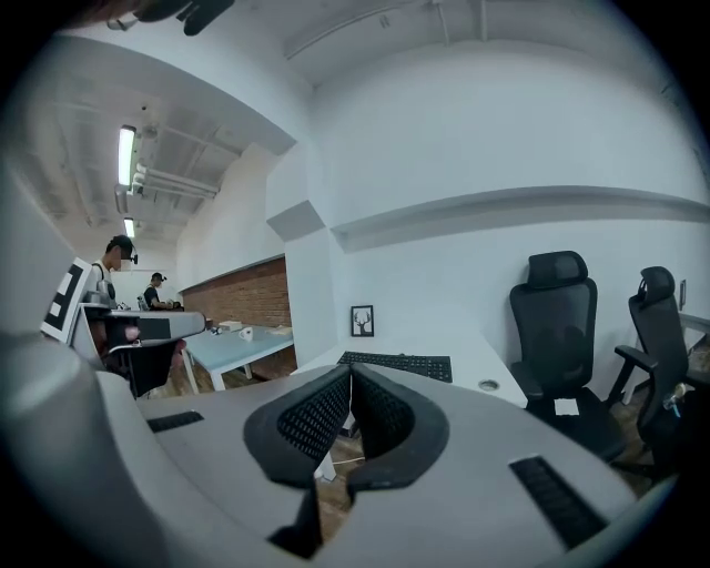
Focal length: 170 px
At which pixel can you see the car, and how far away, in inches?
no car visible
Judge whether the surface at (456, 316) lies more than 23 inches away from the camera. Yes or no?
yes
The surface at (294, 267) is how far from the camera in inches? Number only.
44.4
At which pixel can you see a keyboard, and how far away, in inches?
(402, 363), 22.5 inches
